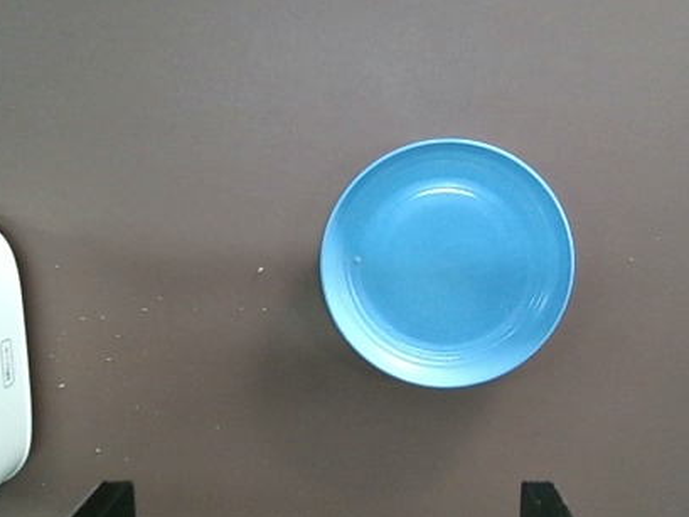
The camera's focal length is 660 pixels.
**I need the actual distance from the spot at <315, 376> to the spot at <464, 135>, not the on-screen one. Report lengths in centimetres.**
about 23.3 cm

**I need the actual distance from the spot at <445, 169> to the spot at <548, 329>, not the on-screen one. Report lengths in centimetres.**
about 15.0 cm

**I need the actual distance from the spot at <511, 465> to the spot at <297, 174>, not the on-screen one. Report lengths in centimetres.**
about 30.7 cm

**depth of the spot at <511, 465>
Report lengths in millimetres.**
about 558 mm

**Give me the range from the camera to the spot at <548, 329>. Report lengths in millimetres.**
about 511 mm

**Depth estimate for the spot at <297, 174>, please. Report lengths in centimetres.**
about 52.6 cm

